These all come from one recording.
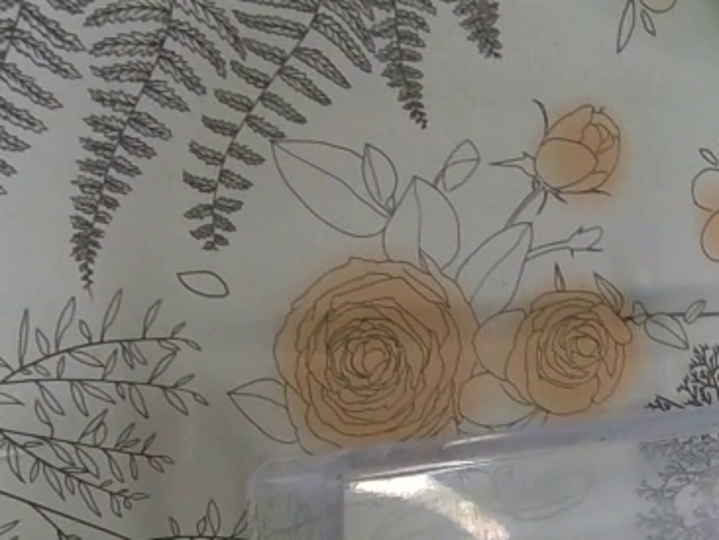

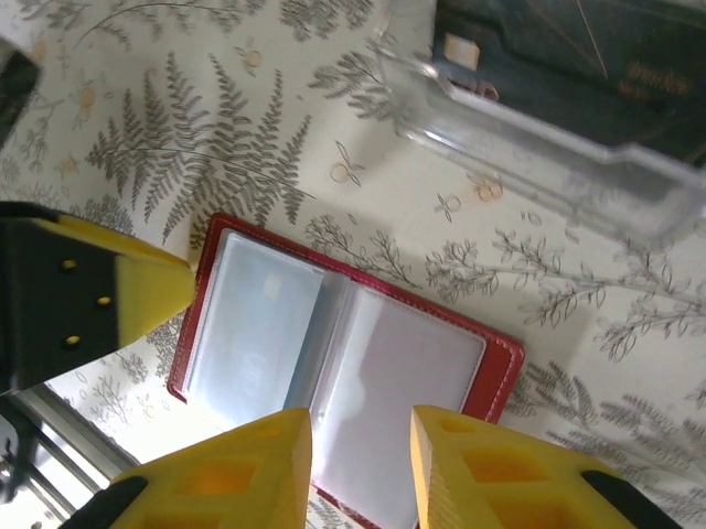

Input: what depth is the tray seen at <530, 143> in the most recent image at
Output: 15.6 cm from the camera.
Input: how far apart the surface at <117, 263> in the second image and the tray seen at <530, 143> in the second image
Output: Just about 15.7 cm.
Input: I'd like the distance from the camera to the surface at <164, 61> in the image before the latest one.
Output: The surface at <164, 61> in the image before the latest one sits about 13.5 cm away.
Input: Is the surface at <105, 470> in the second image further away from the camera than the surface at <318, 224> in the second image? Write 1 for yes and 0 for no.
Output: 1
